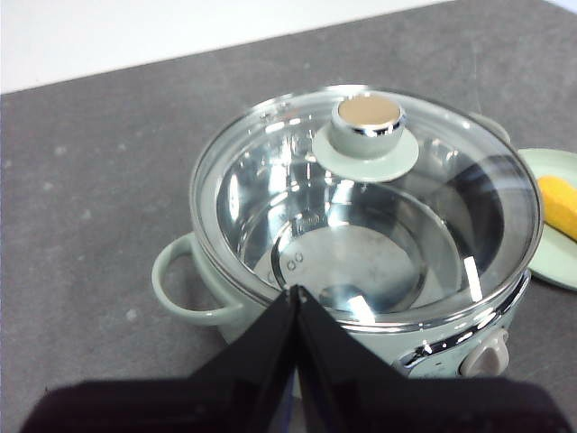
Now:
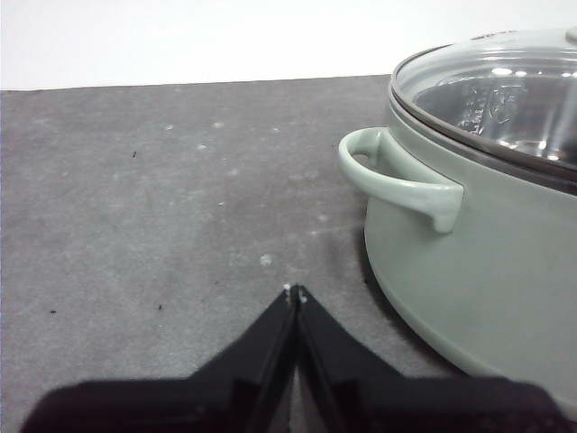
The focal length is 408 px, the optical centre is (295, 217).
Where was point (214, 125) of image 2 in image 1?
[56, 152]
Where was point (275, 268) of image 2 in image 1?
[141, 321]
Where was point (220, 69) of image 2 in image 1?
[48, 69]
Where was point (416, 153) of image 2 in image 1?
[211, 271]
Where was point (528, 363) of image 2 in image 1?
hidden
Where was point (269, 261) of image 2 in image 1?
[134, 315]
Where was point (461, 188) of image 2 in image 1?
[240, 307]
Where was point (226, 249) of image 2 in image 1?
[94, 311]
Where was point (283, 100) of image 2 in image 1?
[125, 101]
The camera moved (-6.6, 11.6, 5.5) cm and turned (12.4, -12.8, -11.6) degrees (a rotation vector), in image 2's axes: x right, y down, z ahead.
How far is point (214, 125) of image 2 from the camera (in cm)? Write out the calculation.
Same point in image 1: (56, 152)
Lens distortion: small
Corrected for the turn = (56, 152) rotated by (-12.4, 12.8, 11.6) degrees = (176, 210)
Shift in y = 210 − 125 = 85 px
Pixels from centre = 210 − 217 = -7 px
Depth = (focal length × move down − pixels from centre × move ahead) ÷ shift = (408 × 11.6 − (-7) × 5.5) ÷ 85 = (4732.8 − (-38.5)) ÷ 85 = 4771.3 ÷ 85 = 56.1 cm
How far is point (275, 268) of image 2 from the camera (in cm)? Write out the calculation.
Same point in image 1: (141, 321)
Lens distortion: small
Corrected for the turn = (141, 321) rotated by (-12.4, 12.8, 11.6) degrees = (205, 386)
Shift in y = 386 − 268 = 118 px
Pixels from centre = 386 − 217 = 169 px
Depth = (focal length × move down − pixels from centre × move ahead) ÷ shift = (408 × 11.6 − 169 × 5.5) ÷ 118 = (4732.8 − 929.5) ÷ 118 = 3803.3 ÷ 118 = 32.2 cm
